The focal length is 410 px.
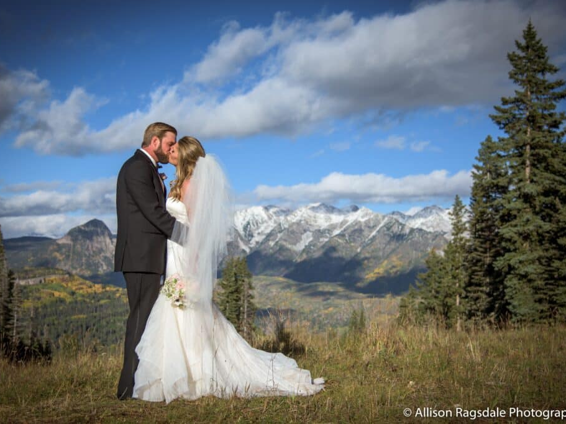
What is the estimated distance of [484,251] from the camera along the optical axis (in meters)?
36.3

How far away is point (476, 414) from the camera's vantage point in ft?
16.1

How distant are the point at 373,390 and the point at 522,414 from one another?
6.04 ft

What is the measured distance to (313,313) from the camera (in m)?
12.6

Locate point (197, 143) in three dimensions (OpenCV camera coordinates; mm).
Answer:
(-1260, -1016, 6063)

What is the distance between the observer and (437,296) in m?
44.4

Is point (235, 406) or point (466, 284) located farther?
point (466, 284)

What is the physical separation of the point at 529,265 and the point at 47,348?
26.3 metres

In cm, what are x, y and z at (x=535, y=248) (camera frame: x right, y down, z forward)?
(1426, 207, 2388)

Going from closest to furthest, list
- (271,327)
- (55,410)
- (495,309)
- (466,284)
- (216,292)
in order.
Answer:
(55,410) → (216,292) → (271,327) → (495,309) → (466,284)

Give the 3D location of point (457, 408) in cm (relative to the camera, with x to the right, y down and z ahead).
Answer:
(212, 240, 512)

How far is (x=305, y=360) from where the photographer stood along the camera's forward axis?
7.85 metres

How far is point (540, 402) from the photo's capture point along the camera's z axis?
5.23 m

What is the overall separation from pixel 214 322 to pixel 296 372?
1527 millimetres

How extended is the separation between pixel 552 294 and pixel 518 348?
18.3 m

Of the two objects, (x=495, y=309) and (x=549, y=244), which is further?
(x=495, y=309)

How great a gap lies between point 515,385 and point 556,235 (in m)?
21.6

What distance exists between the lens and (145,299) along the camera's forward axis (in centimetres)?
569

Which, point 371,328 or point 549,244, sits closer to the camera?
point 371,328

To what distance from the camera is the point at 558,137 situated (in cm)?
2390

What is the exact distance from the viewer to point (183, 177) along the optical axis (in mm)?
5944

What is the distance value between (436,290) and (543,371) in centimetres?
4030

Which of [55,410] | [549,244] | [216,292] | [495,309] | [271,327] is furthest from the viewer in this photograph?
[495,309]
